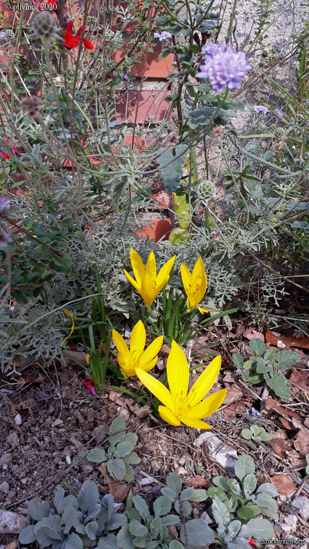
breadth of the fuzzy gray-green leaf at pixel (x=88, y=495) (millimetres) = 16
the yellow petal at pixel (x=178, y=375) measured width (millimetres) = 16
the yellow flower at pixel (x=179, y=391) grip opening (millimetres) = 75
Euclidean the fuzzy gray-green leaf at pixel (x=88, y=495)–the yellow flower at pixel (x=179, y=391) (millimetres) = 105
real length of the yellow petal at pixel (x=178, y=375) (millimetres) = 57
